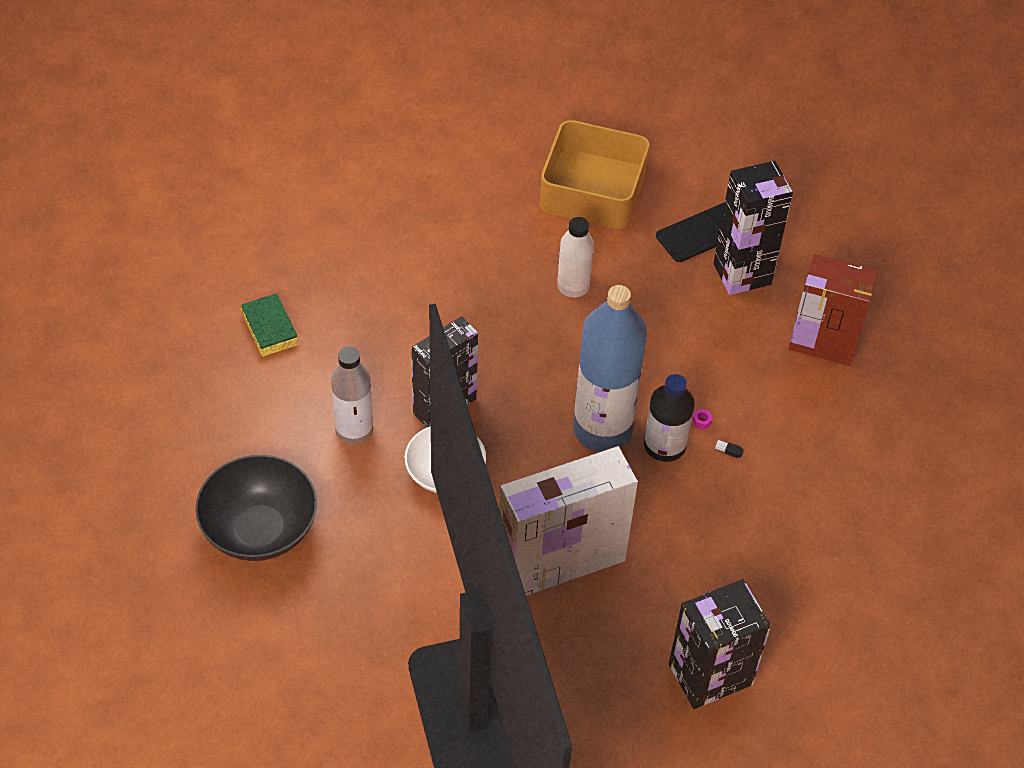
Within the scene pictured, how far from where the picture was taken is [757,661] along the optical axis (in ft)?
7.572

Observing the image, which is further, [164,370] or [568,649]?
[164,370]

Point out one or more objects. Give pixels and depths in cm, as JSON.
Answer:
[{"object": "bottle", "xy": [575, 259], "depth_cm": 268.1}, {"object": "phone", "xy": [692, 234], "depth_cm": 282.8}]

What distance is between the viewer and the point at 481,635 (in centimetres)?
209.7

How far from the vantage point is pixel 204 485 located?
8.073 feet

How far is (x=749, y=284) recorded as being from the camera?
2760mm

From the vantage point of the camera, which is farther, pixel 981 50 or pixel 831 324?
pixel 981 50

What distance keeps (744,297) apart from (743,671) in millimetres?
684

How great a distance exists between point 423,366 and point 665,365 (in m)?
0.407

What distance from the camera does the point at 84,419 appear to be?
2590mm

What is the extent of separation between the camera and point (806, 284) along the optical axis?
101.54 inches

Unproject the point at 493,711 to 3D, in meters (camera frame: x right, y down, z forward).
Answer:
(-0.024, 0.429, 2.322)

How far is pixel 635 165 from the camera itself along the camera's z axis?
9.582ft

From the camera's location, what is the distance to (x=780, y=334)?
2723mm

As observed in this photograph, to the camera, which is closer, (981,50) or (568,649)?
(568,649)

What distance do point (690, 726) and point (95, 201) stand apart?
1.277 meters

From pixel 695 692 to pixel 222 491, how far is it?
0.717 metres

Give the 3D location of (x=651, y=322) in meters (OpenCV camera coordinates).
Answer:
(0.215, -0.095, 2.729)
